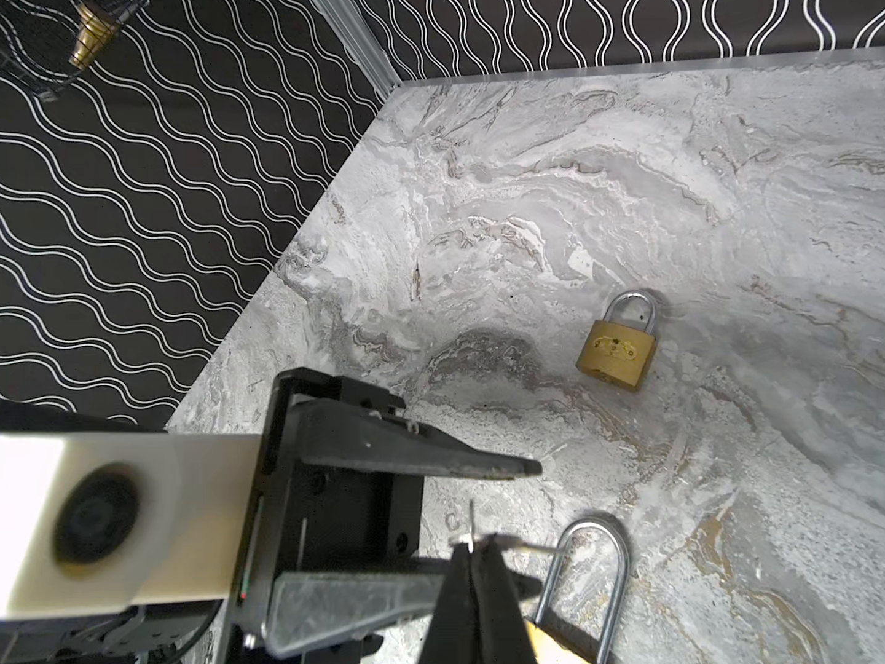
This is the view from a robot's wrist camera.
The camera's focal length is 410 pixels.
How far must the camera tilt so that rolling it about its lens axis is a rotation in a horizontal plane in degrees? 43
